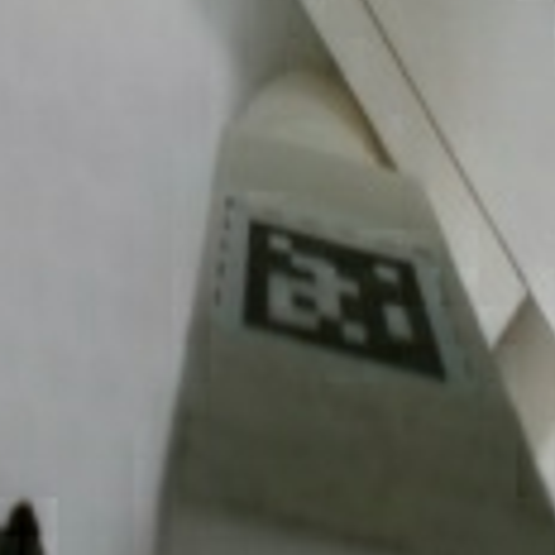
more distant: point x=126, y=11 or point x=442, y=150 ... point x=126, y=11
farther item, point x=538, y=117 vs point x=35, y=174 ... point x=35, y=174
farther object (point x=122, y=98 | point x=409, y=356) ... point x=122, y=98
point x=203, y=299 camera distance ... 0.074 meters
